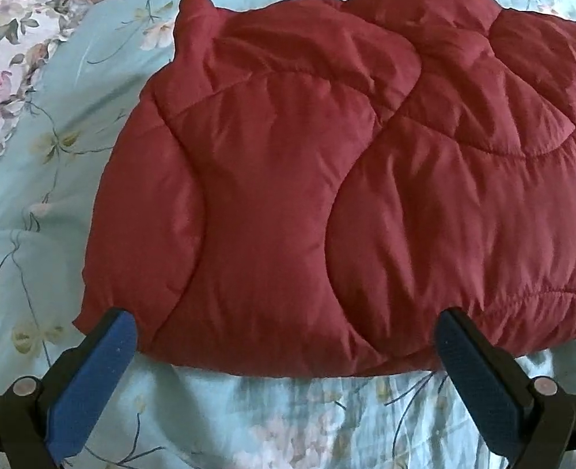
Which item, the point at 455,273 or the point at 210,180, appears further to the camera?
the point at 210,180

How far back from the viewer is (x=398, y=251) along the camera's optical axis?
0.503ft

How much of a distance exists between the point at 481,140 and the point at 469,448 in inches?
7.58

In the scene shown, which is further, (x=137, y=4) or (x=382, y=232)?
(x=137, y=4)

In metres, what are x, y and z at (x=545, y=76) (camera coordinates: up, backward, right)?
(0.105, -0.181, 0.180)

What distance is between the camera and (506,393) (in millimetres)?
65

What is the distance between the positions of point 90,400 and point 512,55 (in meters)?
0.302

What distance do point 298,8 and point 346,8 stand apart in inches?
1.86

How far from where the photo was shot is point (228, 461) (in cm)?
18.9

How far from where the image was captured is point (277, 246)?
0.532 ft

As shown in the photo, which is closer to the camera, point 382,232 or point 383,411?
point 382,232

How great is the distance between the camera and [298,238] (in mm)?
162

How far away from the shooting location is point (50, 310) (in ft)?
0.795

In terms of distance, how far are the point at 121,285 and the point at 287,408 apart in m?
0.124

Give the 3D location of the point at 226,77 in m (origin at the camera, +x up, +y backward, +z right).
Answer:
(0.101, -0.212, -0.040)

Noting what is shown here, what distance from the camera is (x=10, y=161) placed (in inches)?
13.27

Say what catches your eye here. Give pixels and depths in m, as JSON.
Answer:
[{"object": "light-blue floral bedspread", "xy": [302, 453], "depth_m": 0.194}]

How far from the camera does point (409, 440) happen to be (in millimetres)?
190
